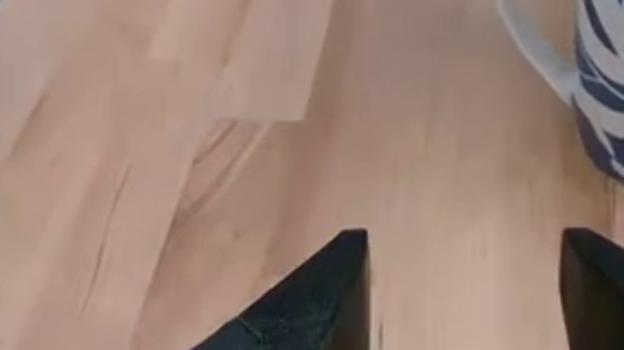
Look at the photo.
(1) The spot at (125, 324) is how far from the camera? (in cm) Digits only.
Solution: 29.7
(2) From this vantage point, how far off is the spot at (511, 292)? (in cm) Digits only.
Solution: 27.3
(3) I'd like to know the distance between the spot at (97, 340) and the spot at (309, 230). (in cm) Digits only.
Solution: 9.3
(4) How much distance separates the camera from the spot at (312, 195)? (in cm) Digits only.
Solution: 31.4
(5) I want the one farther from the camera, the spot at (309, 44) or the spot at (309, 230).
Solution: spot at (309, 44)
